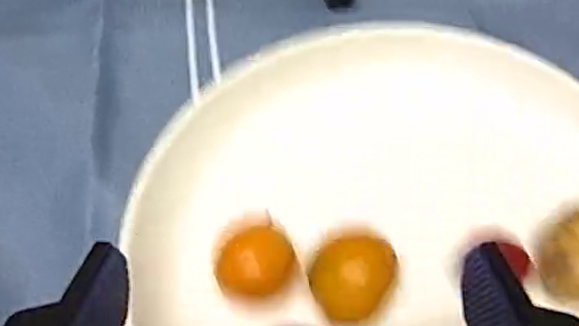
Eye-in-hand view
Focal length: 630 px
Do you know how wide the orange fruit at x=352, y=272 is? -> That'd be about 33 millimeters.
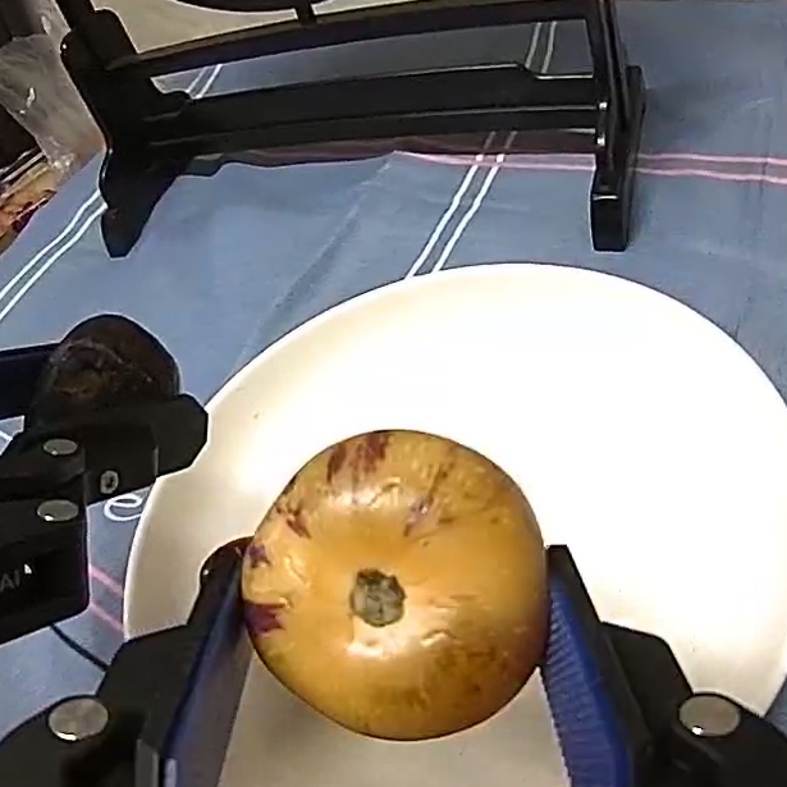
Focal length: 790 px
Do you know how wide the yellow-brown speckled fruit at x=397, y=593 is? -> That'd be about 43 millimeters.
